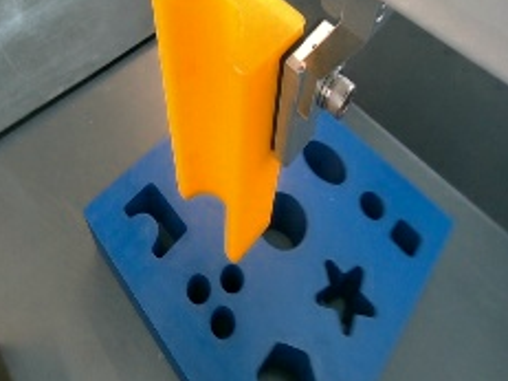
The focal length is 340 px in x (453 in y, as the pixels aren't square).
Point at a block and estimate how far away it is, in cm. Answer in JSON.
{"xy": [293, 340], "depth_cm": 24.6}
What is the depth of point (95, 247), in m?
0.327
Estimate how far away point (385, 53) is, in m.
0.384
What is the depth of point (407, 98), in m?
0.382
